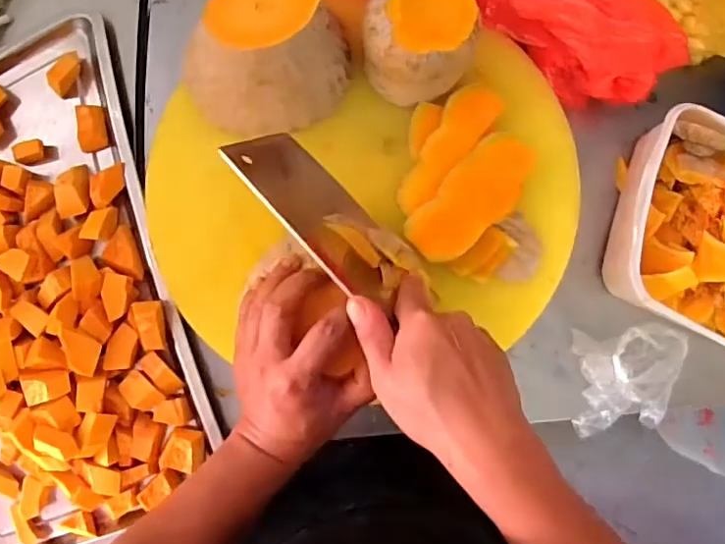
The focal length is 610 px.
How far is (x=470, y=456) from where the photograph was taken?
0.336 metres

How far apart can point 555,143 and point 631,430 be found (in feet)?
3.699

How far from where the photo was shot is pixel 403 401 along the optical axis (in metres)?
0.365

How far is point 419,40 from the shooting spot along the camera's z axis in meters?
0.466

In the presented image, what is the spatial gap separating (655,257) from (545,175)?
0.137 m

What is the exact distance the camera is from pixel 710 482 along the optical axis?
4.662 ft

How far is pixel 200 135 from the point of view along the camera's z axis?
55.9 cm

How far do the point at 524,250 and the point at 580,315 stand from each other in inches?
4.36

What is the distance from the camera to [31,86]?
0.631m

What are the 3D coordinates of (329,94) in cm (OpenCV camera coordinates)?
(-3.3, -16.4, 53.9)

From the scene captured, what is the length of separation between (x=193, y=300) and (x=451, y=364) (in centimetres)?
29.3

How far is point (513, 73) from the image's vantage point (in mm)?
570

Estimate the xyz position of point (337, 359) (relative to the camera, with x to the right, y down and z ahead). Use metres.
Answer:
(-0.018, 0.061, 0.421)

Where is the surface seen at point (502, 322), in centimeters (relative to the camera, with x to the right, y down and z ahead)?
(13.4, 4.7, 57.2)

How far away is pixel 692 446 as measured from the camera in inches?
44.08

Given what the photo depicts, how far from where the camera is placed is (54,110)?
621 millimetres
